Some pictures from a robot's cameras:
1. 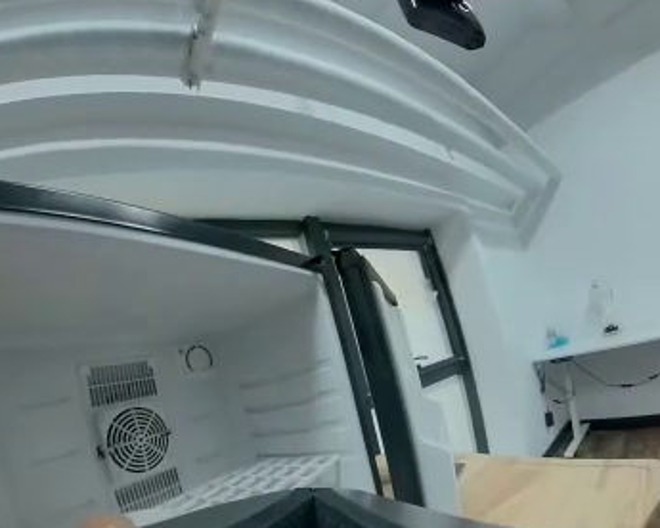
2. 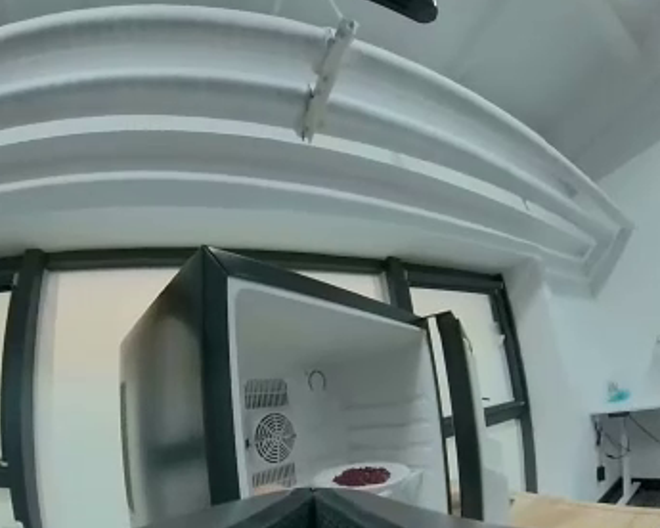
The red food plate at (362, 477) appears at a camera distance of 0.352 m.
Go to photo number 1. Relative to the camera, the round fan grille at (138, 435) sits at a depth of 0.256 m.
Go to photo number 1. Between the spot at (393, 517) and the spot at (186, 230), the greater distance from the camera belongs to the spot at (186, 230).
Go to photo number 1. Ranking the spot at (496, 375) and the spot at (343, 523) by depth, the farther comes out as the spot at (496, 375).
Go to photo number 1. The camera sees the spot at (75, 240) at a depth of 0.147 m.
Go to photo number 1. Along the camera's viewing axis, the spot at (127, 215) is 0.176 m out.
